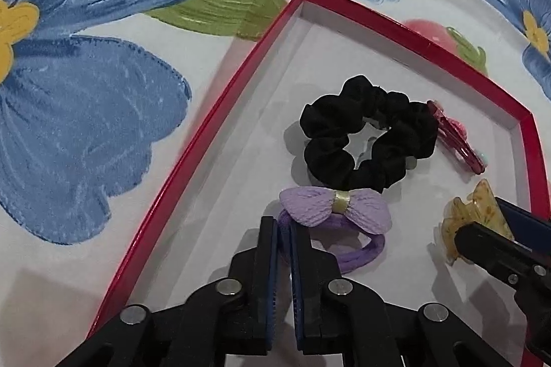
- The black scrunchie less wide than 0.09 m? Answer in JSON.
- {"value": true}
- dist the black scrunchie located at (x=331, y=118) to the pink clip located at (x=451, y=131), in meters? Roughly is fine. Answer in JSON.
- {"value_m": 0.09}
